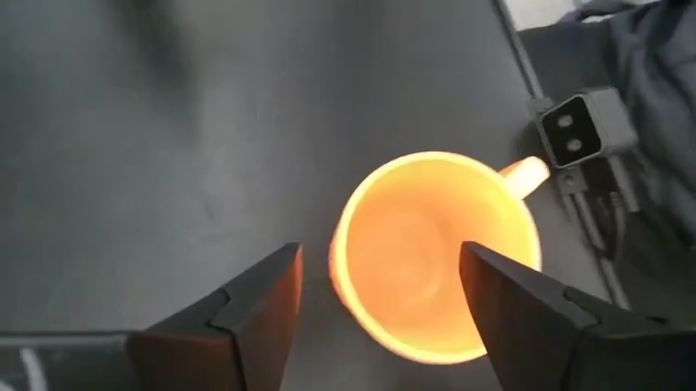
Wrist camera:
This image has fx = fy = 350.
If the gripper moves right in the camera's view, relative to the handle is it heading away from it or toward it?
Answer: Toward it.
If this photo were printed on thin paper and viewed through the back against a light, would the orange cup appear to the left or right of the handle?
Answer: Right.
